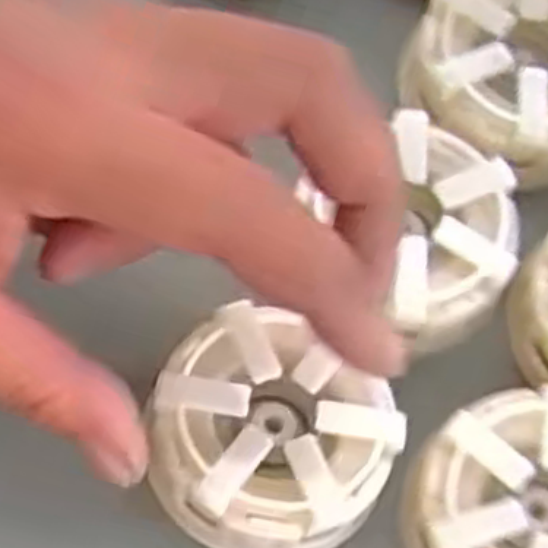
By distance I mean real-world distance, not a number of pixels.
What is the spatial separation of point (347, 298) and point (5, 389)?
0.256 feet

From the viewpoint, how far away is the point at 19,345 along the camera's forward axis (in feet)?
0.72

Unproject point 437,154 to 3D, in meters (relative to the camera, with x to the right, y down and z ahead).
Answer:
(0.045, -0.032, 0.292)

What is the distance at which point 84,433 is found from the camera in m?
0.23

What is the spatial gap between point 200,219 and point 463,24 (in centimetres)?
13.7

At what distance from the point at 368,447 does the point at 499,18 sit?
129mm

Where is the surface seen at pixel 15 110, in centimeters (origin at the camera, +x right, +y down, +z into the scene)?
(-4.8, -3.0, 19.3)

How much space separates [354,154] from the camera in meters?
0.21

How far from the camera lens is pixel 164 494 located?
0.832 ft

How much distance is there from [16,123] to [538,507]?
157 millimetres

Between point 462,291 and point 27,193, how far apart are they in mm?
121

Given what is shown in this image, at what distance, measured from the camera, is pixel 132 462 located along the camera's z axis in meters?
0.23

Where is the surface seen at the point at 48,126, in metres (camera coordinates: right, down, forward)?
(-0.041, -0.027, 0.192)

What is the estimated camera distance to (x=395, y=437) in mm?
253

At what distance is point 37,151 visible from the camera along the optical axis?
0.629ft

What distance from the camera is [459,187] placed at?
28.1cm

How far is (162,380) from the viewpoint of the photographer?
0.25 metres
